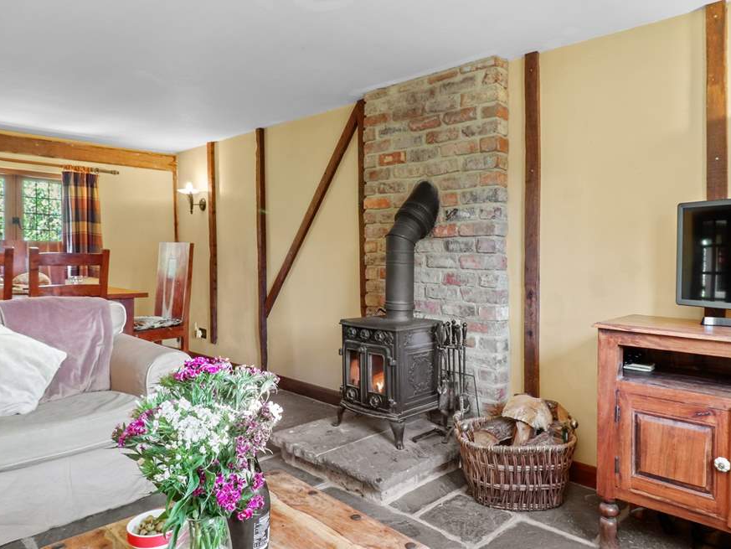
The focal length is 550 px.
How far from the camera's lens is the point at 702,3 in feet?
7.42

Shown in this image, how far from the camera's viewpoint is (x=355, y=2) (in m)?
2.40

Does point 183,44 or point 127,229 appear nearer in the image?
point 183,44

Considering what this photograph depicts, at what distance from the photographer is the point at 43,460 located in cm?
231

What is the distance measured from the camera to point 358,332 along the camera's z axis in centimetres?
306

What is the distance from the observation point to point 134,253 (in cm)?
593

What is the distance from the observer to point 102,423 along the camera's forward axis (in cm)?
244

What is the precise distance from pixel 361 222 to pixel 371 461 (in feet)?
5.63

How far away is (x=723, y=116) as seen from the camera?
7.31 feet

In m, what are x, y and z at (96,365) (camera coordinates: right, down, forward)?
(-1.34, 0.46, 2.88)

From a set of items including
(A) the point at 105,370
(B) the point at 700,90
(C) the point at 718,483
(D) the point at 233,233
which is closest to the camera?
(C) the point at 718,483

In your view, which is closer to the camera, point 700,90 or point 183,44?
point 700,90

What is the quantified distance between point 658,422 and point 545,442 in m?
0.60

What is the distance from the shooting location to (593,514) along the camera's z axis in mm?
2367

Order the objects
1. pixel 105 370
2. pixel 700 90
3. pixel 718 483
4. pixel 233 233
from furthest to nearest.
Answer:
1. pixel 233 233
2. pixel 105 370
3. pixel 700 90
4. pixel 718 483

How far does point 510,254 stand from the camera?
3000 millimetres

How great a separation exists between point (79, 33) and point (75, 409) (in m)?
1.81

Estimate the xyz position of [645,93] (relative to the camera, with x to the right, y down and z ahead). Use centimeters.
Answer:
(132, -86, 248)

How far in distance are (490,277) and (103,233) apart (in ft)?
14.1

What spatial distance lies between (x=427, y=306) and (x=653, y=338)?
4.86 feet

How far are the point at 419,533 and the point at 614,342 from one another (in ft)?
3.68

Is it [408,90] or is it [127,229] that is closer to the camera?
[408,90]

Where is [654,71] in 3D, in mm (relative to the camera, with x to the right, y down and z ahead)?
(1349, -947, 2444)
